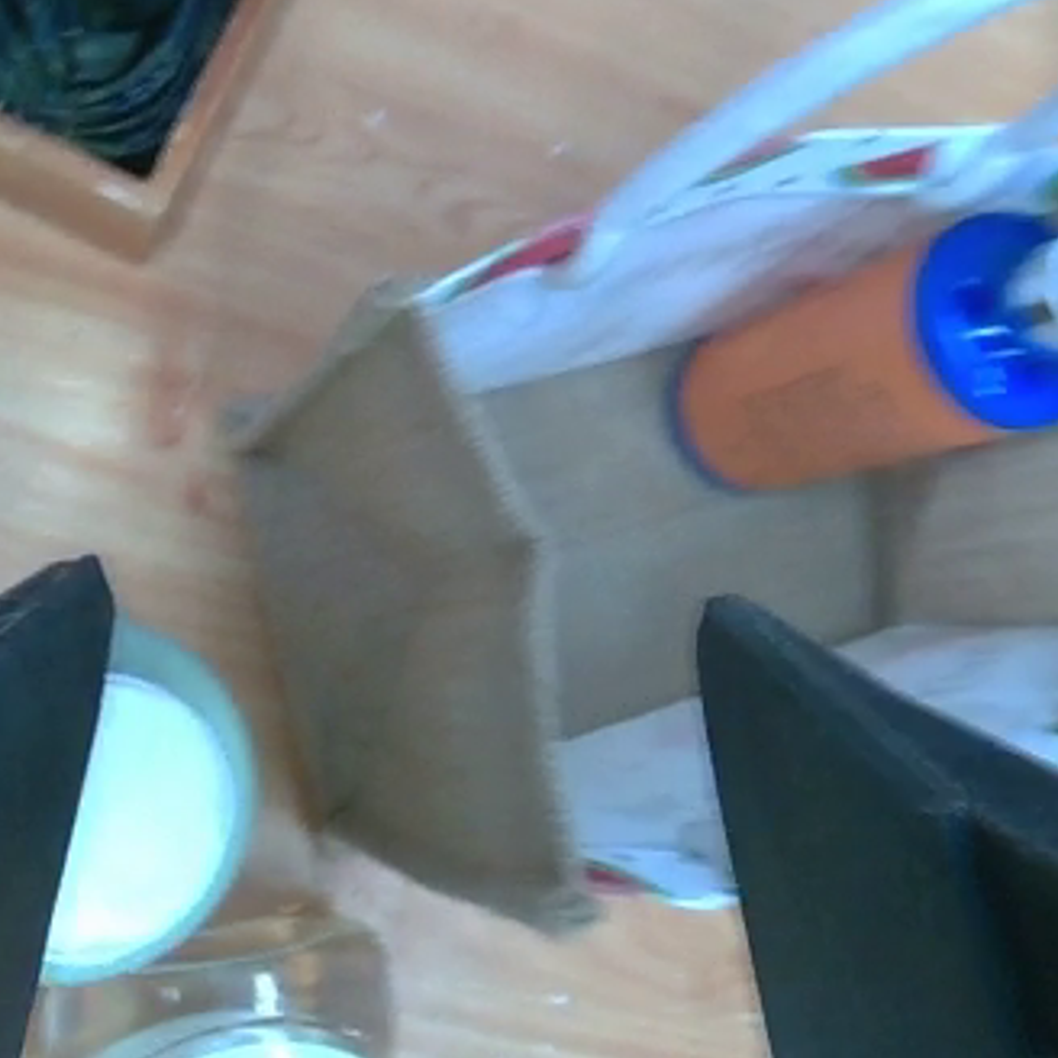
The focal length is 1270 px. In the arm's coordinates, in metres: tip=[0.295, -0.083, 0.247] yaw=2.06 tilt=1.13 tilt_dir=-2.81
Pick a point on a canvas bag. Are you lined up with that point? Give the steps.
Canvas bag: pixel (491, 543)
Going straight down, the gripper lands at: (153, 692)
Offset right in the picture ≈ 0.046 m
Offset up in the picture ≈ 0.025 m
Picture right, in the arm's axes = (cos(yaw), sin(yaw)) = (cos(2.06), sin(2.06)) = (-0.470, 0.883)
Picture up, in the arm's axes = (-sin(yaw), cos(yaw)) = (-0.883, -0.470)
Move = offset right × picture right + offset up × picture up = 0.046 × (-0.470, 0.883) + 0.025 × (-0.883, -0.470) = (-0.044, 0.029) m
New position = tip + move = (0.295, -0.083) + (-0.044, 0.029) = (0.251, -0.054) m
Length of the move = √((-0.044)² + 0.029²) = 0.053 m
Lined up (within 0.02 m)? 0.053 ≥ 0.02, so no
